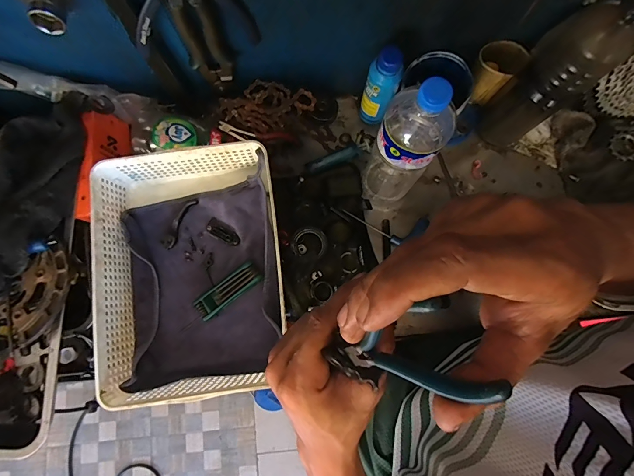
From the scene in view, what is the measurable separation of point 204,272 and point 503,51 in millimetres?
567

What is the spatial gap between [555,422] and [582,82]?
389 mm

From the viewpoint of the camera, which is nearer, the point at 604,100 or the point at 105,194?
the point at 105,194

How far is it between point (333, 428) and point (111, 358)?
1.216 ft

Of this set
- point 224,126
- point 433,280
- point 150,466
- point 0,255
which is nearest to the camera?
point 433,280

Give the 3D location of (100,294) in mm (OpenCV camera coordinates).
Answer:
(-289, 75, 455)

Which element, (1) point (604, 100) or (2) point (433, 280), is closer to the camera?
(2) point (433, 280)

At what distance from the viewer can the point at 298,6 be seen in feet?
1.37

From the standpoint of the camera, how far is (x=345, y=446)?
0.24 metres

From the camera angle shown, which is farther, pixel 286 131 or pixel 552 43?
pixel 286 131

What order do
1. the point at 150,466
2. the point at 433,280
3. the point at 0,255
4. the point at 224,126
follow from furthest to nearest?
1. the point at 150,466
2. the point at 224,126
3. the point at 0,255
4. the point at 433,280

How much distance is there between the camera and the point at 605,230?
20.7 centimetres

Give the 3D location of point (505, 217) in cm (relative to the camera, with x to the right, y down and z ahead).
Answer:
(8.4, -0.9, 15.1)

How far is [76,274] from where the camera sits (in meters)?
0.52

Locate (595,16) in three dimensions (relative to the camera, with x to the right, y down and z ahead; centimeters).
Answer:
(31.3, -24.9, 38.2)

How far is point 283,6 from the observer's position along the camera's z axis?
0.42 m

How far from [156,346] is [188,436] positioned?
1.01 metres

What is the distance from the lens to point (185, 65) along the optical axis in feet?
1.64

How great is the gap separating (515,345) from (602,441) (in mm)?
102

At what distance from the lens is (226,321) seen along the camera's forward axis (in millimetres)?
508

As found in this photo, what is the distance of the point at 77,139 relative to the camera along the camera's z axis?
49.6 cm

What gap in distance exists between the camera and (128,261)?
1.686 ft

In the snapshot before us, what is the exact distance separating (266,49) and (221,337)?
0.42 metres
